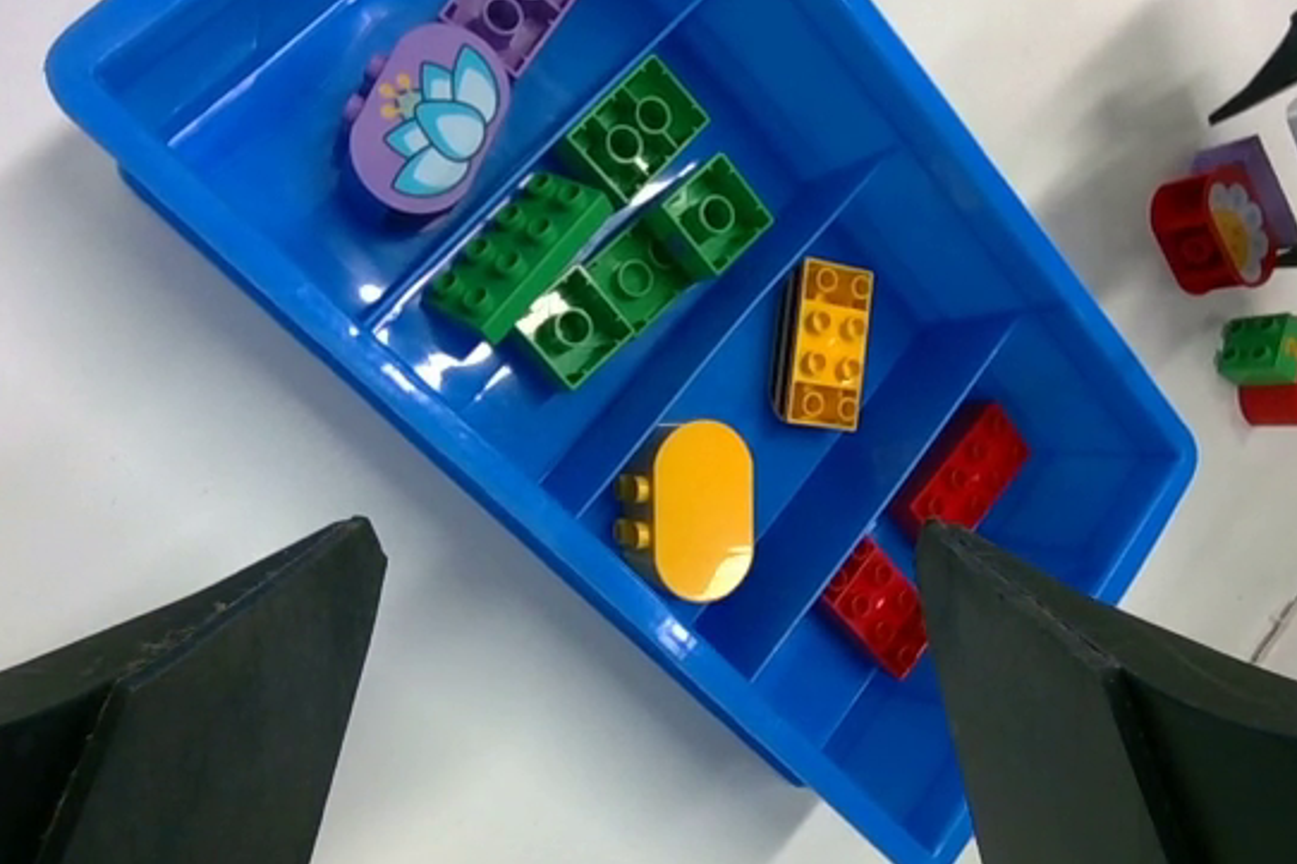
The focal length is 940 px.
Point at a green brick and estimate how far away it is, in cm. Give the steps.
Position in the image: (515, 257)
Endpoints: (459, 320), (576, 184)
Size in pixels = √((576 − 459)² + (320 − 184)²) = 179 px
Actual size ≈ 6.1 cm
Distance = focal length × actual size ÷ size in pixels = 940 × 6.1 ÷ 179 = 32.0 cm
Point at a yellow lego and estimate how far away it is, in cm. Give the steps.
Position in the image: (685, 494)
Endpoints: (684, 424), (684, 597)
Size in pixels = 597 − 424 = 173 px
Actual size ≈ 5.9 cm
Distance = focal length × actual size ÷ size in pixels = 940 × 5.9 ÷ 173 = 32.1 cm
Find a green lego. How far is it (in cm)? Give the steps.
Position in the image: (1259, 350)
Endpoints: (1263, 317), (1263, 386)
Size in pixels = 386 − 317 = 69 px
Actual size ≈ 3.6 cm
Distance = focal length × actual size ÷ size in pixels = 940 × 3.6 ÷ 69 = 49.0 cm
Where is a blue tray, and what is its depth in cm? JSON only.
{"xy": [211, 75], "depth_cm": 27.7}
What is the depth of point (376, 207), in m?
0.314
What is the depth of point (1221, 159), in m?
0.468
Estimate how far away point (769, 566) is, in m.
0.352
